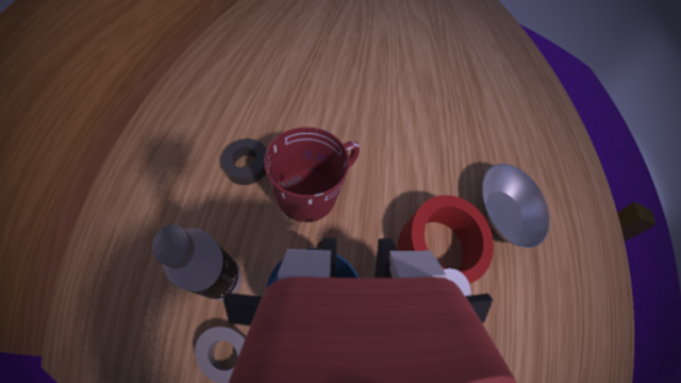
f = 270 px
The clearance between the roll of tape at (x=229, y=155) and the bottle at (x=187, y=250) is 9 centimeters.
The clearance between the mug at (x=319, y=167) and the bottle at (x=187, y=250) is 7 centimeters.
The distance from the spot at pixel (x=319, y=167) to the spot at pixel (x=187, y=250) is 20 centimeters.
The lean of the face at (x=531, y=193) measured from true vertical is 36 deg.
